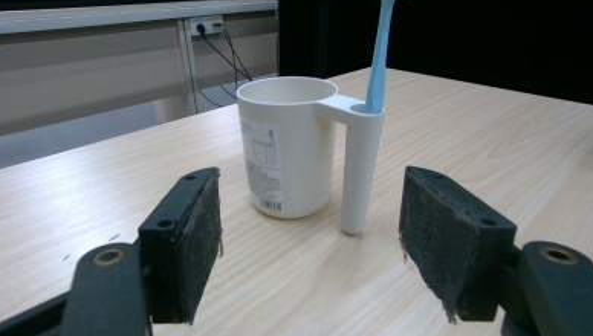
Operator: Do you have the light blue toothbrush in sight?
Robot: Yes
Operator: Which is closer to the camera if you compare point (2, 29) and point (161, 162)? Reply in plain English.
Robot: Closer: point (161, 162)
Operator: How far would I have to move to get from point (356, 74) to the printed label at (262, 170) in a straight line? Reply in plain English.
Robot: Around 50.3 cm.
